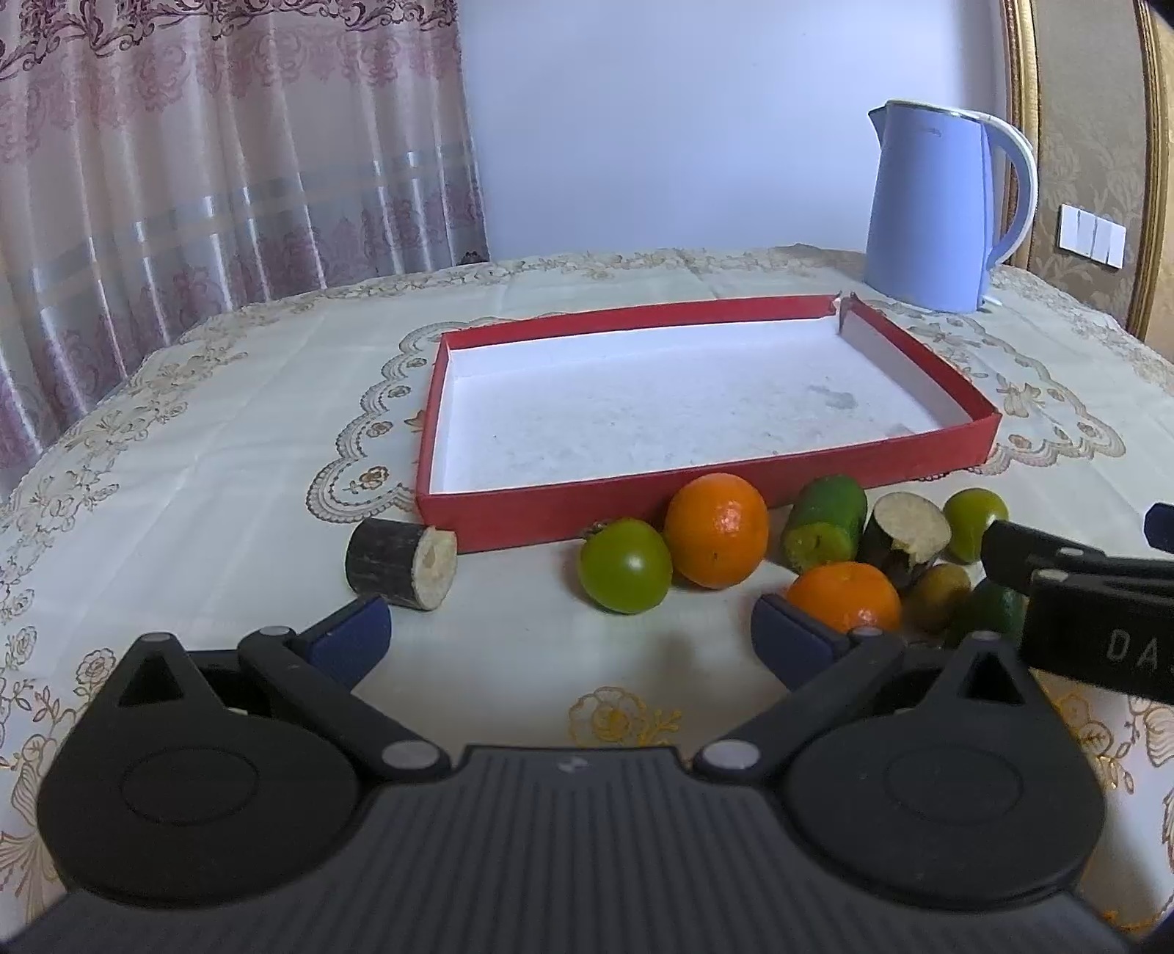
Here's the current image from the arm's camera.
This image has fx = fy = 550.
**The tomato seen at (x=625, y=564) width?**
0.034 metres.

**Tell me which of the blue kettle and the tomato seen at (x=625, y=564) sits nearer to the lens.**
The tomato.

